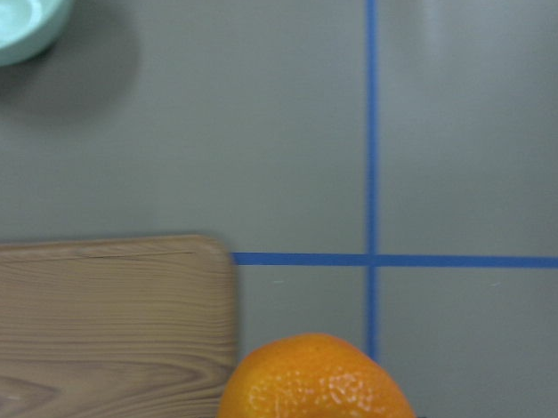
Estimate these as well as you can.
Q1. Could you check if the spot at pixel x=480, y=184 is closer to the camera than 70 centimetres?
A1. Yes

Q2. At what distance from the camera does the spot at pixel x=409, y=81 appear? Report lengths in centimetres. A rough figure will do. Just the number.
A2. 39

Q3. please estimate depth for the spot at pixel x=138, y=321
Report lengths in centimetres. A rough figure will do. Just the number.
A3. 32

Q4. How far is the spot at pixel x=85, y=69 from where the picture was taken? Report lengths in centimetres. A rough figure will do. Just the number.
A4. 36

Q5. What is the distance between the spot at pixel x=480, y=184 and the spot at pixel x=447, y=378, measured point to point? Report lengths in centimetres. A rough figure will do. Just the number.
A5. 17

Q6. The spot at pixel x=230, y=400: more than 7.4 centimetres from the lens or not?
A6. Yes

